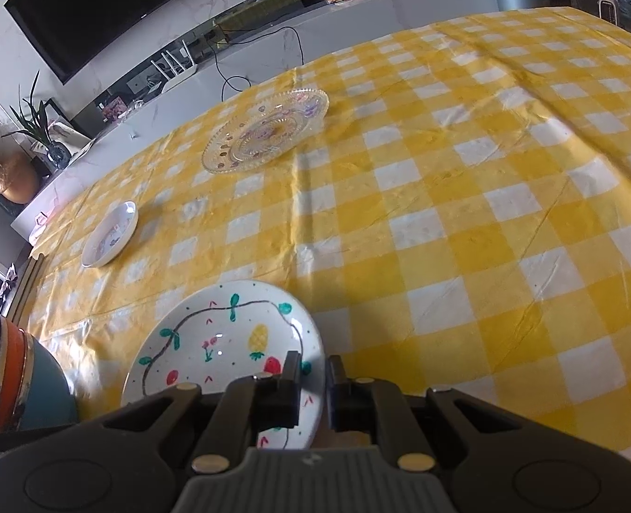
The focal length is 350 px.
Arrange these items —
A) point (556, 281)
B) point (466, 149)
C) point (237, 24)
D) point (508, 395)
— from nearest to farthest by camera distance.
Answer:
point (508, 395) < point (556, 281) < point (466, 149) < point (237, 24)

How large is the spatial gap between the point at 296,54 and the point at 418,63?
116.9cm

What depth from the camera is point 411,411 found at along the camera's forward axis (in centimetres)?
7.4

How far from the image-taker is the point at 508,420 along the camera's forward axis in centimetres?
6.4

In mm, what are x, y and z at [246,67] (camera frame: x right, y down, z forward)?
(-292, -817, 1331)

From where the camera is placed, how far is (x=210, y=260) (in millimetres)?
263

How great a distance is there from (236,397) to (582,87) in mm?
360

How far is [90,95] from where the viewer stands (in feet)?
4.922

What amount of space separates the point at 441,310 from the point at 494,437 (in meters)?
0.109

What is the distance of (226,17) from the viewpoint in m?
1.363

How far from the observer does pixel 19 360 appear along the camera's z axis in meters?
0.168

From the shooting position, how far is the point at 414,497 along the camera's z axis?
0.045 m

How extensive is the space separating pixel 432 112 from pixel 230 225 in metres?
0.196

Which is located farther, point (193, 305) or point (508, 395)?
point (193, 305)

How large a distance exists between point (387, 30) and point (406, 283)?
4.796 ft

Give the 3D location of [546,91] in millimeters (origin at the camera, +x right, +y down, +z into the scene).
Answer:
(205, -152, 237)

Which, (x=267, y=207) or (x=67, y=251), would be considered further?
(x=67, y=251)

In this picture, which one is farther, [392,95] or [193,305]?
[392,95]

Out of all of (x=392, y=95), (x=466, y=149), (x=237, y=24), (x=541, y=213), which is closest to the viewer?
(x=541, y=213)

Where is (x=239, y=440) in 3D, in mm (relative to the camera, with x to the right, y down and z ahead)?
(-15, 36, 61)

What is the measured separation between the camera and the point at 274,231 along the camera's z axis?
251mm

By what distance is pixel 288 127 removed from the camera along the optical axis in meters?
0.340

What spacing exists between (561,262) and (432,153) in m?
0.126
